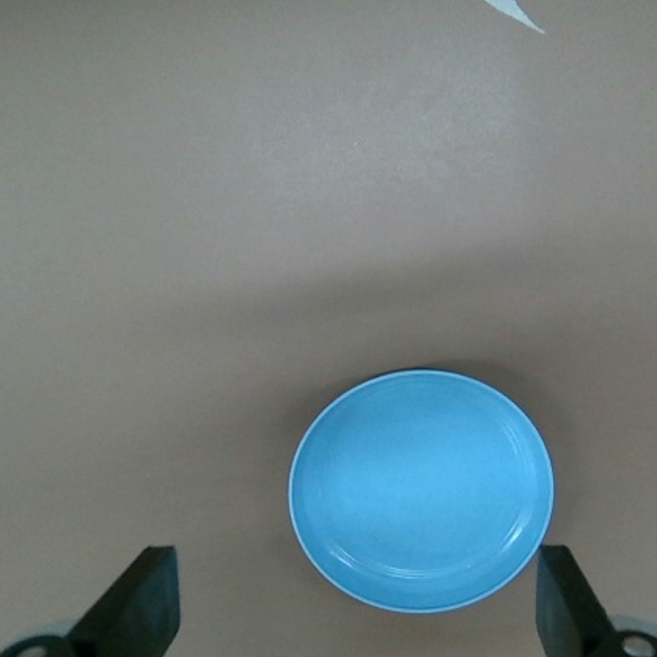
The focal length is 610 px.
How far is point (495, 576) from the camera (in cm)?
47.6
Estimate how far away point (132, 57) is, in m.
0.419
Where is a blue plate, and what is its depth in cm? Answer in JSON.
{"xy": [422, 480], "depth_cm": 47.6}
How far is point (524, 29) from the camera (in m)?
0.417
